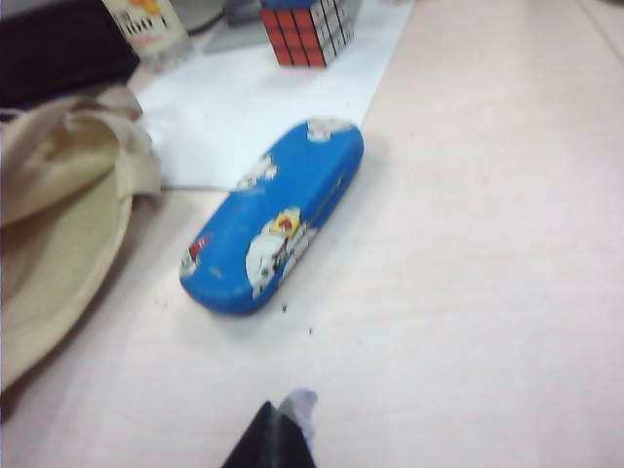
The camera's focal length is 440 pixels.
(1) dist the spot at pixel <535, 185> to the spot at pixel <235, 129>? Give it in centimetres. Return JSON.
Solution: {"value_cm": 24.7}
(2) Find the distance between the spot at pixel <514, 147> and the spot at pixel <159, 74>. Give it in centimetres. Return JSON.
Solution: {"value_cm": 41.4}
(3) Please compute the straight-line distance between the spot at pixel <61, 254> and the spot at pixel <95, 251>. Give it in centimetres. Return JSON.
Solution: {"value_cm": 2.8}
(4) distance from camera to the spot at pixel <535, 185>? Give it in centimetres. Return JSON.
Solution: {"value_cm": 25.0}
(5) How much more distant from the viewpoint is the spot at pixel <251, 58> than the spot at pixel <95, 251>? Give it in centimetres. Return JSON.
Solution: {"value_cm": 16.2}
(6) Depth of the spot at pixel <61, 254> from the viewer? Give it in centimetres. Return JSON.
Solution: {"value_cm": 31.7}
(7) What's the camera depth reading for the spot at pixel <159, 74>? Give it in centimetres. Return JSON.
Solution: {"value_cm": 52.0}
